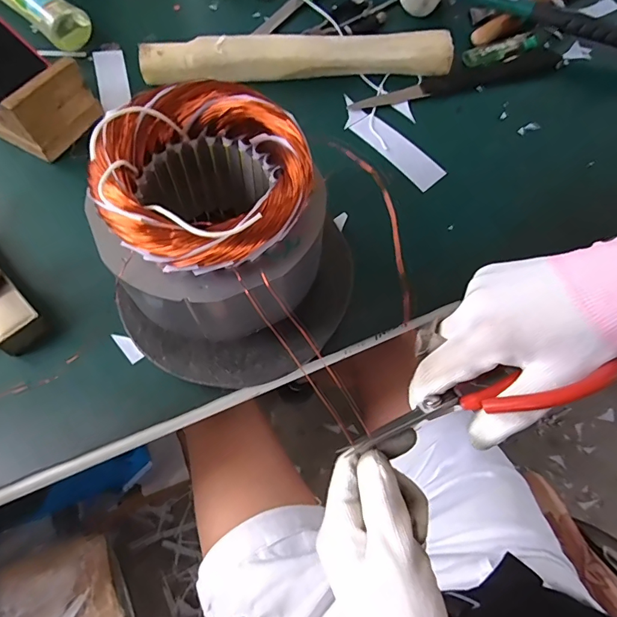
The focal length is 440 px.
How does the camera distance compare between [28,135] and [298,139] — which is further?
[28,135]

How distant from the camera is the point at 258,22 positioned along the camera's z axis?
1.744ft

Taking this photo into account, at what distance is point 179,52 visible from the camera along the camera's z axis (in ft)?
1.518

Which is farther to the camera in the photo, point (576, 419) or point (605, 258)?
point (576, 419)

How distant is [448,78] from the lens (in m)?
0.484

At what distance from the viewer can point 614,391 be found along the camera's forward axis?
1.075 meters

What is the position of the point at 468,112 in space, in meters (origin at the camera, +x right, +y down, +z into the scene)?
(0.171, -0.210, 0.468)

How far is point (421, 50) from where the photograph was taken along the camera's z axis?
18.37 inches

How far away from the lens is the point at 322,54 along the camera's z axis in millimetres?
466

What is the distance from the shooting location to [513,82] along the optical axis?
487 mm

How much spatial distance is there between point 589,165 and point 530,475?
36.7 cm

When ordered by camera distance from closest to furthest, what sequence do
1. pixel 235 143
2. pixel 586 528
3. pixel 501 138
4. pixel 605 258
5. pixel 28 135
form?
pixel 605 258
pixel 235 143
pixel 28 135
pixel 501 138
pixel 586 528

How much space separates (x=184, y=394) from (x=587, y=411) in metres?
1.080

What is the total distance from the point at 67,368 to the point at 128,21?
0.435 m

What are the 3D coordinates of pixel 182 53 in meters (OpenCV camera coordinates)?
(-0.134, -0.271, 0.463)

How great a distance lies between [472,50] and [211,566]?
62.8 centimetres

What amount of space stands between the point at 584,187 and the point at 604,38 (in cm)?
19.2

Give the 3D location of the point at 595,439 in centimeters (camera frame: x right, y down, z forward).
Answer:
(68.6, 31.2, 104.3)

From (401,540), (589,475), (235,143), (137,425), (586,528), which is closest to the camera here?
(401,540)

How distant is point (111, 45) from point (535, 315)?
0.546 m

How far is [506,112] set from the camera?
0.462 m

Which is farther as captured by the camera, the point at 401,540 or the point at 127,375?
the point at 127,375

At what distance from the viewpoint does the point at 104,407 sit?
350mm
